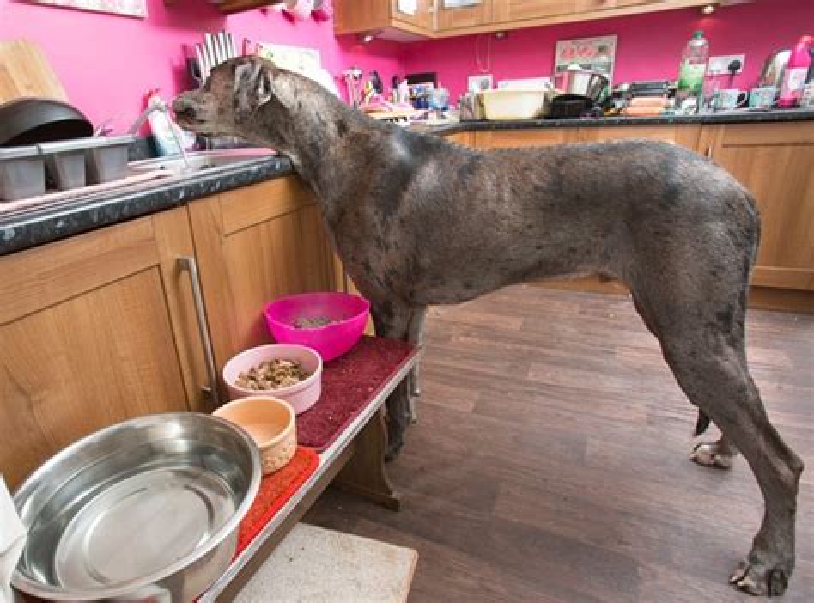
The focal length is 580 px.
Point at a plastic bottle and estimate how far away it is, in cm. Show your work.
Location: (692, 73)
Edge pixels: (686, 110), (699, 30)
Size in the image = √((699 - 686)² + (110 - 30)²) = 81 px
True size ≈ 35.0 cm
Distance from the camera = focal length · true size / size in the image = 580 · 35.0 / 81 = 250.6 cm
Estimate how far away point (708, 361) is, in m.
1.17
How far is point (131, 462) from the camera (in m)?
1.01
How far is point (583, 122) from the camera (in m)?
2.40
